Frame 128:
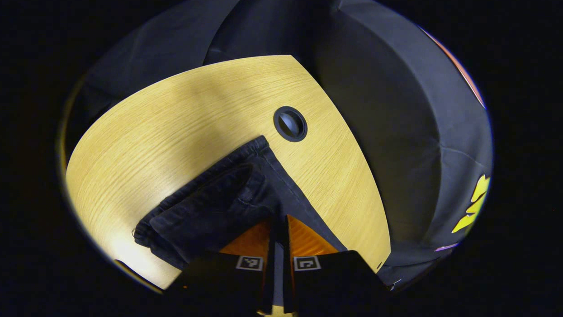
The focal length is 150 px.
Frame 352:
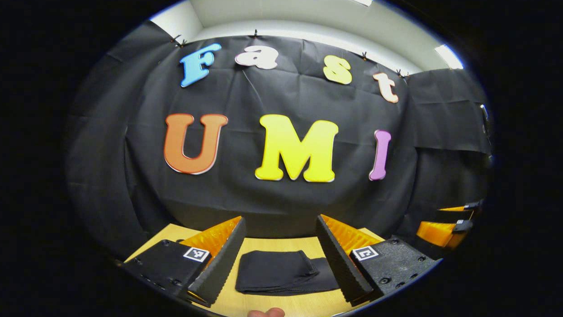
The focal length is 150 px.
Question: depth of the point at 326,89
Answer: Its depth is about 59.5 centimetres.

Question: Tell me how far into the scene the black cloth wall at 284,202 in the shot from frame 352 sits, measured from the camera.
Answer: Around 55.8 centimetres.

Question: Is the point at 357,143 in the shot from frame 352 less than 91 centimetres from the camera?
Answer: yes

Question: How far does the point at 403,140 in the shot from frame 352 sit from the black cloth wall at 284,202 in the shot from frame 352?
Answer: Around 83.9 centimetres.

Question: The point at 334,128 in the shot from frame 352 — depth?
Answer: The depth is 59.3 centimetres.

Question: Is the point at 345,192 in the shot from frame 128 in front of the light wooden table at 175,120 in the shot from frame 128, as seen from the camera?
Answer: no

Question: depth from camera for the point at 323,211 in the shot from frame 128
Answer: Approximately 21.4 centimetres.

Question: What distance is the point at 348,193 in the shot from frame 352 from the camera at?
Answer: Around 60.0 centimetres.

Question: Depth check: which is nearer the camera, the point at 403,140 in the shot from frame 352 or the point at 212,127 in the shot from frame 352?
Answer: The point at 212,127 in the shot from frame 352, by the look of it.

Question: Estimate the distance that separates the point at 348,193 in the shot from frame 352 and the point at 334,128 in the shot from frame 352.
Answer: Around 34.2 centimetres, point to point.

